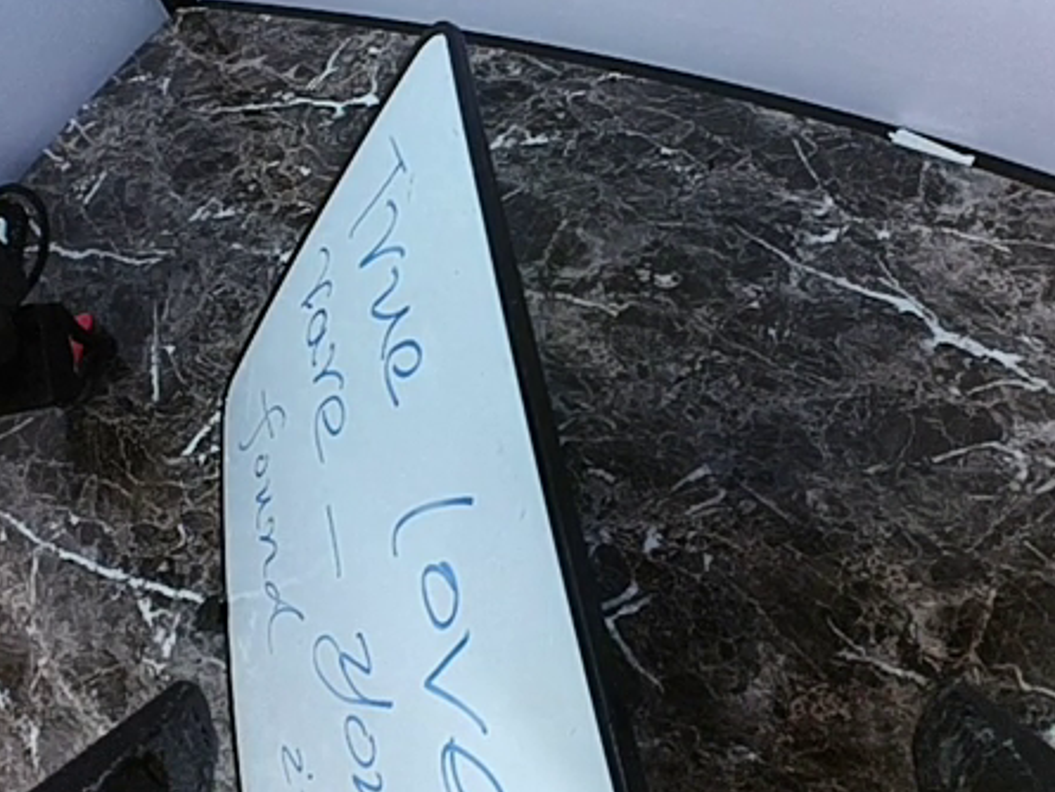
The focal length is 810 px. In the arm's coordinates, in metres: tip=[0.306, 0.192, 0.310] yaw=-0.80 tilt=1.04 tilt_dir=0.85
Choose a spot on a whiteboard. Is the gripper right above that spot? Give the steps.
Whiteboard: at (430, 745)
Where the gripper would land: (613, 763)
Offset right in the image ≈ -0.056 m
Offset up in the image ≈ 0.007 m
Image right, in the arm's axes = (cos(yaw), sin(yaw)) = (cos(-0.80), sin(-0.80)) = (0.697, -0.717)
Image up, in the arm's axes = (-sin(yaw), cos(yaw)) = (0.717, 0.697)
Move = offset right · image right + offset up · image up = -0.056 · (0.697, -0.717) + 0.007 · (0.717, 0.697) = (-0.034, 0.045) m
Target = tip + move = (0.306, 0.192) + (-0.034, 0.045) = (0.272, 0.237) m
Distance to move = √((-0.034)² + 0.045²) = 0.056 m
Lined up (within 0.02 m)? 0.056 ≥ 0.02, so no
